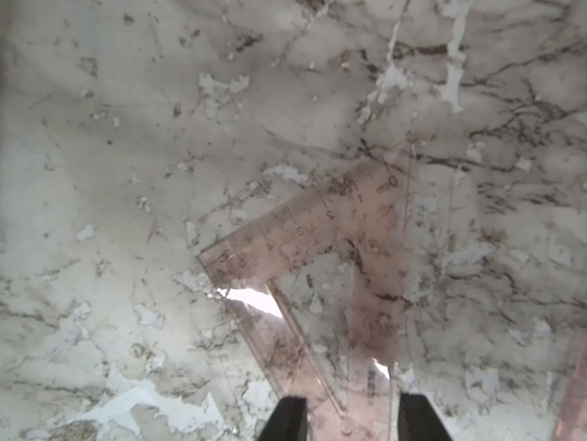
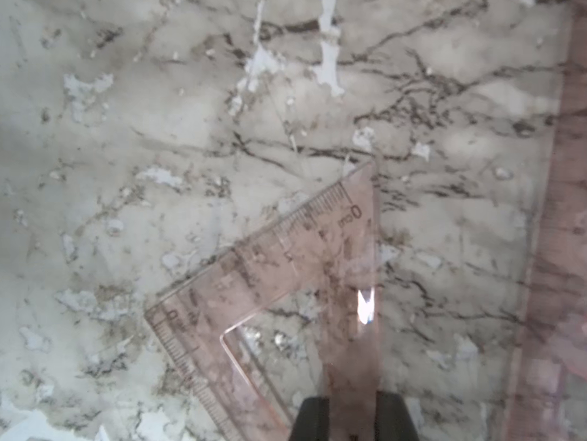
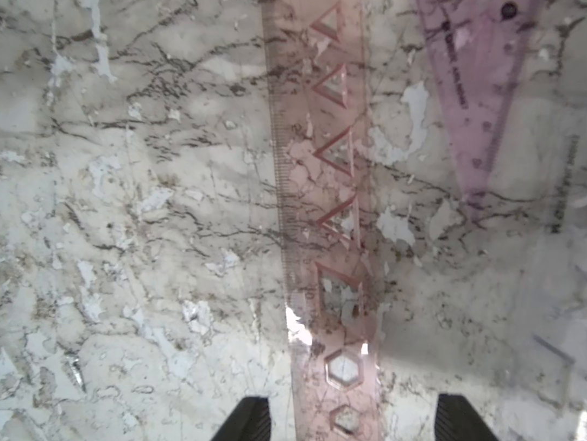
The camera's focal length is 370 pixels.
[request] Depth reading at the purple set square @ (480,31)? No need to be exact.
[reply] 9 cm.
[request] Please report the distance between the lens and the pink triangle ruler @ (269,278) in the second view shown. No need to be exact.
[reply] 10 cm.
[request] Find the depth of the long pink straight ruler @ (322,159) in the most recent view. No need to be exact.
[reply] 11 cm.
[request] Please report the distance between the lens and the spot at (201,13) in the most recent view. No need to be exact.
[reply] 12 cm.
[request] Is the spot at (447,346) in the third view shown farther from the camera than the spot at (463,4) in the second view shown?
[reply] Yes.
